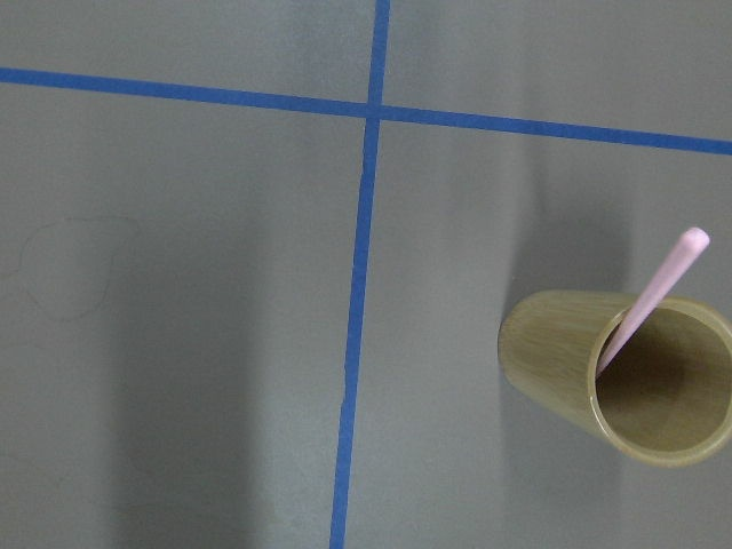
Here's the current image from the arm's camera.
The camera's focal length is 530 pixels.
<question>Tell me the distance from the viewpoint to the spot at pixel (261, 398). Measure in metres. Answer in JSON.</question>
<answer>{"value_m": 0.365}</answer>
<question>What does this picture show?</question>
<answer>A yellowish-brown cup with a pink stick in it stands on a grey surface marked with crossing lines of blue tape.</answer>
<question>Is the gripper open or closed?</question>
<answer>Can't tell; no gripper is visible.</answer>
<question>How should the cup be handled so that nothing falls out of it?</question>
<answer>Keep it upright while moving it.</answer>
